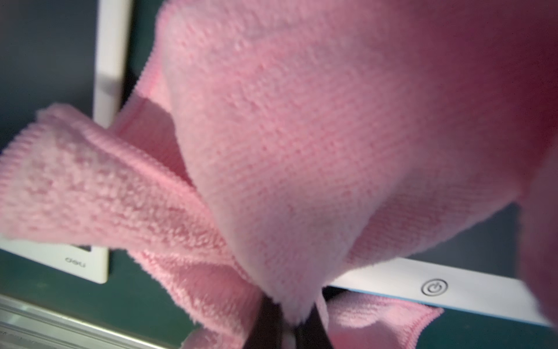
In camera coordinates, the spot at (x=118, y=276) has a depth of 128 mm.
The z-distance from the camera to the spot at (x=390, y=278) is 107 mm.
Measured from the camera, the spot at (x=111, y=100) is 76 mm away.
